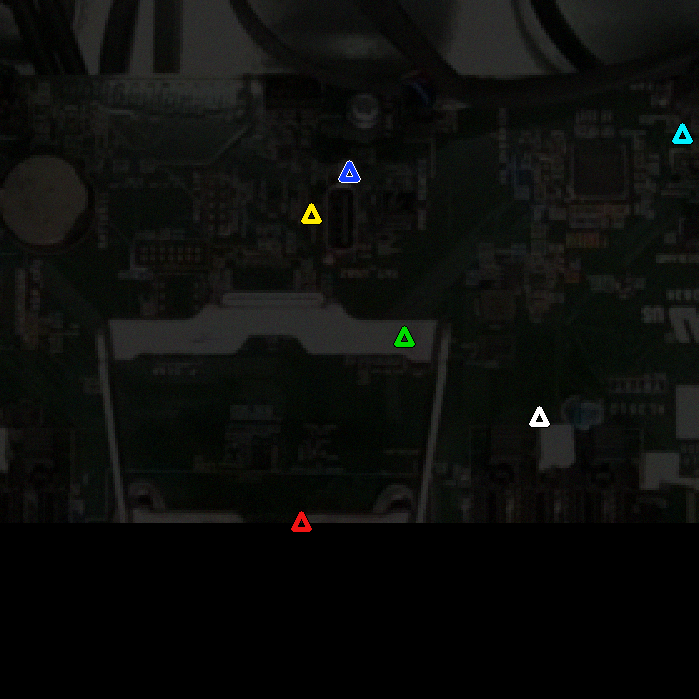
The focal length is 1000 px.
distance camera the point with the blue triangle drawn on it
21.4 centimeters
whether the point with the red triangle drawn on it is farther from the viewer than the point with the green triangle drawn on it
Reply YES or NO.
YES
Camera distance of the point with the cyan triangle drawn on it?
23.3 centimeters
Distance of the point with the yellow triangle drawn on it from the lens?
22.4 centimeters
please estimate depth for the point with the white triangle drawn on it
22.1 centimeters
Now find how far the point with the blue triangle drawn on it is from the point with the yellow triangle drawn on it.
1.5 centimeters
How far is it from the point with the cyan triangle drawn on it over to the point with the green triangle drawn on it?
9.5 centimeters
